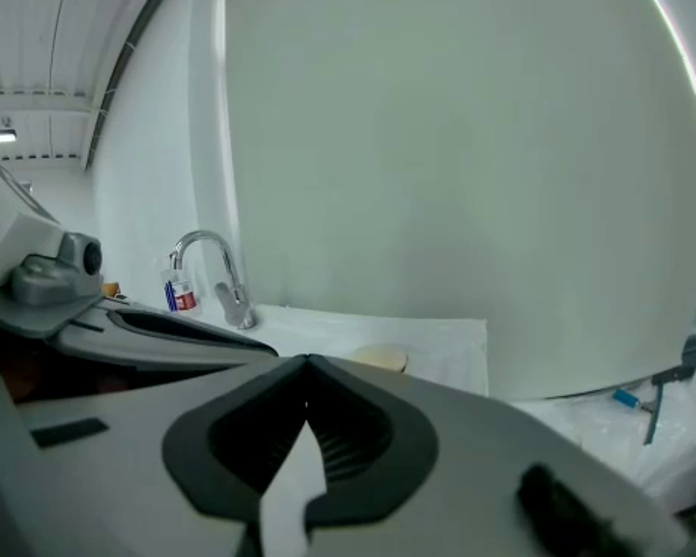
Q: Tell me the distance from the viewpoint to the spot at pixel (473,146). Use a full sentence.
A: The spot at pixel (473,146) sits 0.439 m from the camera.
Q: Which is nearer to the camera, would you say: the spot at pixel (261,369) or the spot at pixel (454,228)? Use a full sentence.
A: Of the spot at pixel (261,369) and the spot at pixel (454,228), the one in front from the camera's view is the spot at pixel (261,369).
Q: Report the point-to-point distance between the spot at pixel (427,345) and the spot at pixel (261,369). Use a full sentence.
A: Measured in 3D, the distance from the spot at pixel (427,345) to the spot at pixel (261,369) is 0.356 m.
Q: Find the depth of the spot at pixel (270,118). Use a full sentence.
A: From the viewpoint of this photo, the spot at pixel (270,118) is 0.619 m away.
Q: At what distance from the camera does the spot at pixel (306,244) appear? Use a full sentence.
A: In this image, the depth of the spot at pixel (306,244) is roughly 0.688 m.
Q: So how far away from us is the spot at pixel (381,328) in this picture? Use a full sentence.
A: Seen from the camera, the spot at pixel (381,328) lies at a depth of 0.431 m.
